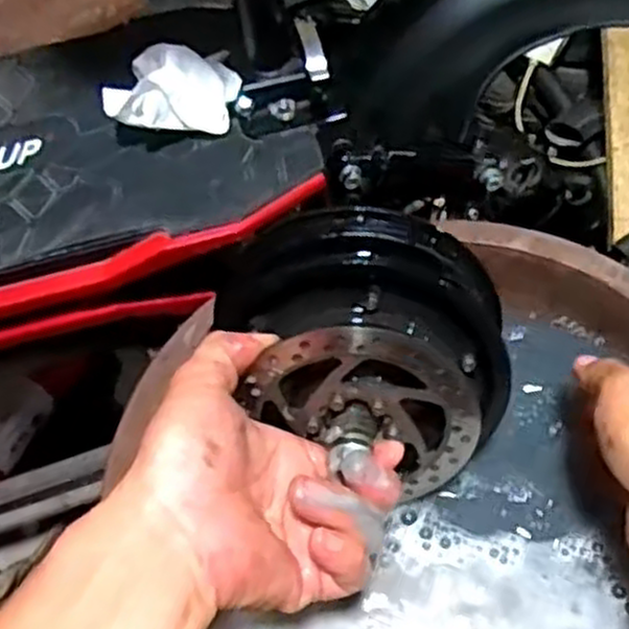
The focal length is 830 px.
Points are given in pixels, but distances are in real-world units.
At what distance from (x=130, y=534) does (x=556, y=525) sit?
0.27m

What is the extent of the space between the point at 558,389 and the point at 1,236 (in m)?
0.38

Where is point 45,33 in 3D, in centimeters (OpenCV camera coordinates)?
(-24.4, -25.5, 78.1)

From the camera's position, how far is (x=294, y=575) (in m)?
0.38

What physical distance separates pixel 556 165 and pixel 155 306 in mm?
633

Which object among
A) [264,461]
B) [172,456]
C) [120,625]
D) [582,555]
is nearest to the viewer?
[120,625]

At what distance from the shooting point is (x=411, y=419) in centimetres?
45.6

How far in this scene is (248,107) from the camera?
58.1cm

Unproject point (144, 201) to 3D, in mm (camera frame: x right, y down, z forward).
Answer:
(-111, -74, 556)

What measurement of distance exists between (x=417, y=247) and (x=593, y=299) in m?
0.15

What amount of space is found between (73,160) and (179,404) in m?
0.27

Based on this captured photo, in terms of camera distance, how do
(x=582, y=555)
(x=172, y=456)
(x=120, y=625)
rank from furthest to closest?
1. (x=582, y=555)
2. (x=172, y=456)
3. (x=120, y=625)

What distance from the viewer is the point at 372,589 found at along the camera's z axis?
480 millimetres

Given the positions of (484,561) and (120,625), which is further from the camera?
(484,561)

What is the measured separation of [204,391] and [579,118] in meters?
0.81

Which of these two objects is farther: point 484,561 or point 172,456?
point 484,561

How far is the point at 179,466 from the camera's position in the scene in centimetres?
36.3

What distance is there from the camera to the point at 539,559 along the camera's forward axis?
48.0 cm

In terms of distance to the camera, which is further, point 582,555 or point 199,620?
point 582,555

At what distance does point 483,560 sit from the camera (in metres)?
0.48

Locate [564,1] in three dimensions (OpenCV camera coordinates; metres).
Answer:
(0.172, -0.213, 0.563)

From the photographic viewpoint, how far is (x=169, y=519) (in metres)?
0.35

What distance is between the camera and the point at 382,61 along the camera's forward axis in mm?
581
